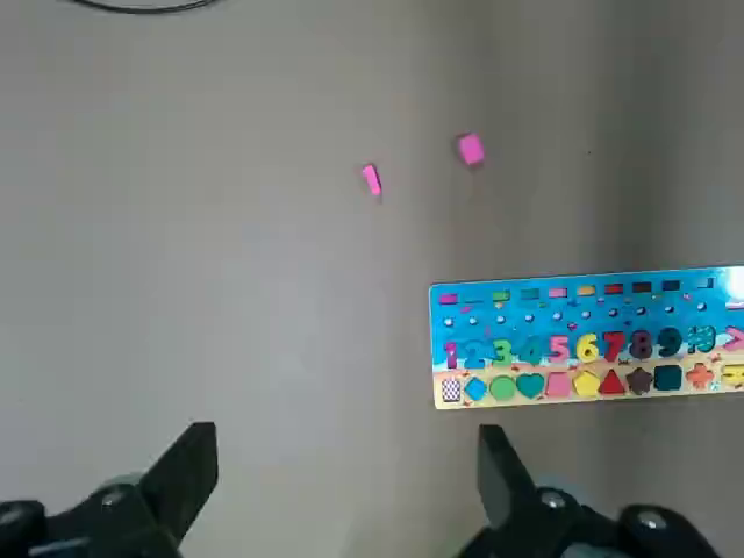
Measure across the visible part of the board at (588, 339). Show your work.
Actual size ≈ 17.7 cm
Edge pixels: (585, 276), (592, 400)
Size in pixels = sqrt((592 - 585)^2 + (400 - 276)^2) = 124 px
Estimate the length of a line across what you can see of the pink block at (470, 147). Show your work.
Actual size ≈ 3.8 cm
Edge pixels: (466, 134), (475, 163)
Size in pixels = sqrt((475 - 466)^2 + (163 - 134)^2) = 30 px
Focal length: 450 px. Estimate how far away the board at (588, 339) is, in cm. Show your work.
Distance = focal length * actual size / size in pixels = 450 * 17.7 / 124 = 64.2 cm
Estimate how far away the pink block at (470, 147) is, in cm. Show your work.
Distance = focal length * actual size / size in pixels = 450 * 3.8 / 30 = 57.0 cm
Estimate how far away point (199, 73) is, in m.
0.570
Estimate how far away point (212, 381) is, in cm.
63.8
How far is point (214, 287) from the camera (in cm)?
61.5
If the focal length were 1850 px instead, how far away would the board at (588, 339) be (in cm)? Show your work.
Distance = focal length * actual size / size in pixels = 1850 * 17.7 / 124 = 264.1 cm
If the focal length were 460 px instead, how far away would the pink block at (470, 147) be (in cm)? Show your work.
Distance = focal length * actual size / size in pixels = 460 * 3.8 / 30 = 58.3 cm
